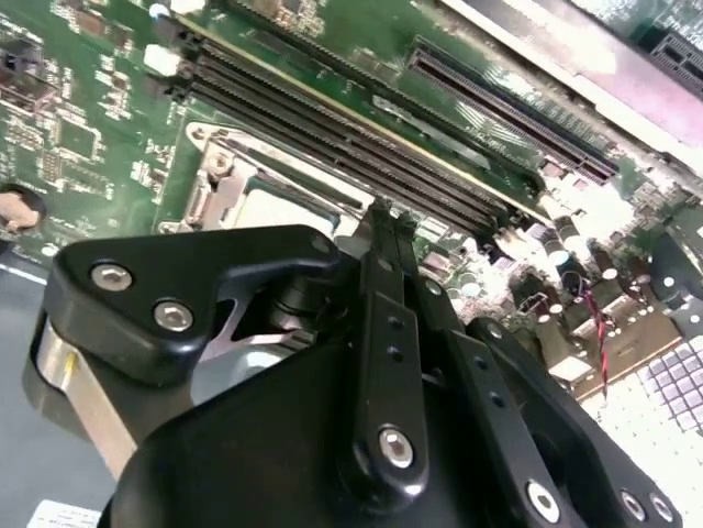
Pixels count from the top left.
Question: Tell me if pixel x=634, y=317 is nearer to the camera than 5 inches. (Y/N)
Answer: N.

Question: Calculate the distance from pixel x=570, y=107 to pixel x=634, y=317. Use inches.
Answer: Approximately 6.0 inches.

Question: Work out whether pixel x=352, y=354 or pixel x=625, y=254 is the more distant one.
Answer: Pixel x=625, y=254.

